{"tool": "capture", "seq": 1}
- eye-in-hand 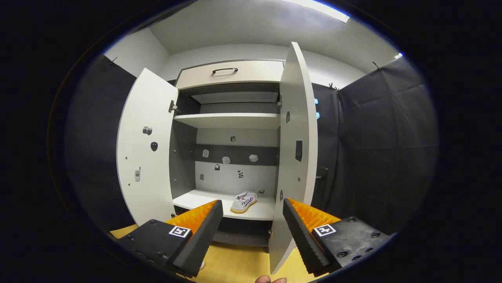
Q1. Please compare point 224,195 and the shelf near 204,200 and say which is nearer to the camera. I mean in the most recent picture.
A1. the shelf near 204,200

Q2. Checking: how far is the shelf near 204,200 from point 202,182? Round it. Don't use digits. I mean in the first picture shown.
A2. twenty centimetres

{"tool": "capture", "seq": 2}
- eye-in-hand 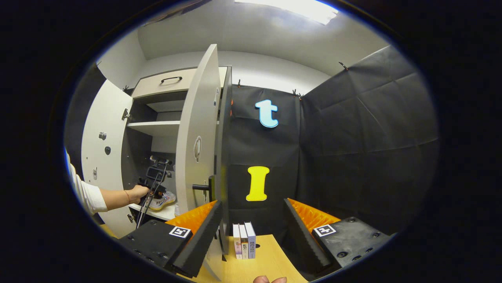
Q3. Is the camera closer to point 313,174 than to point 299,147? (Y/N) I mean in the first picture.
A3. Y

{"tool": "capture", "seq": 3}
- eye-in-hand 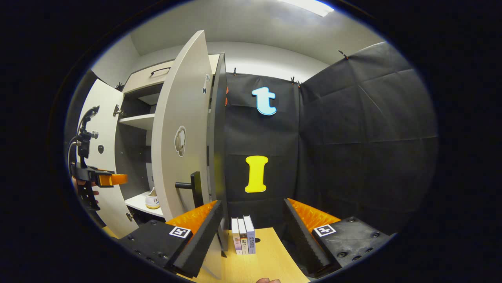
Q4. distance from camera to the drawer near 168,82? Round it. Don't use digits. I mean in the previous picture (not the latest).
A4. forty-two centimetres

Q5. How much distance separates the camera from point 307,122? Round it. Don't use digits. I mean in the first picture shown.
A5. nineteen centimetres

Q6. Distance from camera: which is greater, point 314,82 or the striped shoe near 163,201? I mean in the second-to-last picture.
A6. point 314,82

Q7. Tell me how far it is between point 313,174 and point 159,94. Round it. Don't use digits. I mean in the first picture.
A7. fifty-four centimetres

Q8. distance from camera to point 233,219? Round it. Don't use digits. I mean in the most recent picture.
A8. fifty-four centimetres

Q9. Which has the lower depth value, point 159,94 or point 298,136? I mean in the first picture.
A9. point 298,136

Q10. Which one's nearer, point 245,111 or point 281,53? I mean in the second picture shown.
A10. point 245,111

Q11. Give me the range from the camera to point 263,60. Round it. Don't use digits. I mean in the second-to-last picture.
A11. one hundred fifty-one centimetres

